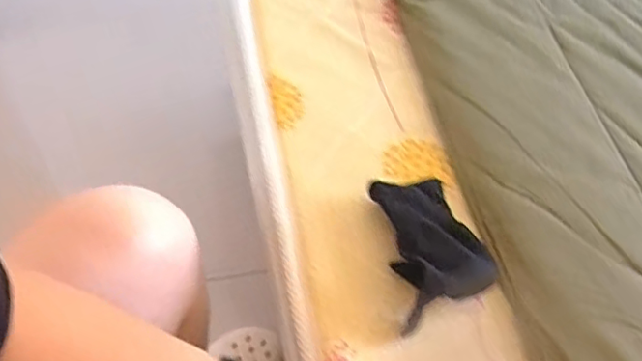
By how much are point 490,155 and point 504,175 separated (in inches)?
0.87

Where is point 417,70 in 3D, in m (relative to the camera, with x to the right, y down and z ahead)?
(0.098, -0.112, 0.592)

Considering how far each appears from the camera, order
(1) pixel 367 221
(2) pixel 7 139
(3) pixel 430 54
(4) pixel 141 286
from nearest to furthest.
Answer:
(4) pixel 141 286, (1) pixel 367 221, (3) pixel 430 54, (2) pixel 7 139

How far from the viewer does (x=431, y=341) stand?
1.498 feet

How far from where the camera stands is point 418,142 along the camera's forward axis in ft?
1.811

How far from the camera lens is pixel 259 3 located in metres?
0.624

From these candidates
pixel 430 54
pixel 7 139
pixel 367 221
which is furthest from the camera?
pixel 7 139

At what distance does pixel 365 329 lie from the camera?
45.5 cm

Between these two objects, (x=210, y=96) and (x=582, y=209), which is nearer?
(x=582, y=209)

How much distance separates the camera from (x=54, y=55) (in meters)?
1.090

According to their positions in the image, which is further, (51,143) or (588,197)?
(51,143)

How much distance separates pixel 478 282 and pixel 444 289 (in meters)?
0.029

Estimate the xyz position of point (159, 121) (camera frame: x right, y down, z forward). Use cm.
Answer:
(-32.1, -11.8, 115.1)

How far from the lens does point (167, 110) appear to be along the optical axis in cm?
114.8

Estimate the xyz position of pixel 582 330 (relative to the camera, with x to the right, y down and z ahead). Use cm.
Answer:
(20.6, 11.8, 45.7)

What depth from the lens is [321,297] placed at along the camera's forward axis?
1.534 ft

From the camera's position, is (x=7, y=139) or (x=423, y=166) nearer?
(x=423, y=166)

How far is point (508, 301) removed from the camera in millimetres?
477

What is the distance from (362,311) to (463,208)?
0.135 metres

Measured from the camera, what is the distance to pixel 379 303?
18.33 inches

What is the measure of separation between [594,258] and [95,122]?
955 millimetres

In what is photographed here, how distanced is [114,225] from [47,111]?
2.587 feet

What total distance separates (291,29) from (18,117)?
2.378 ft
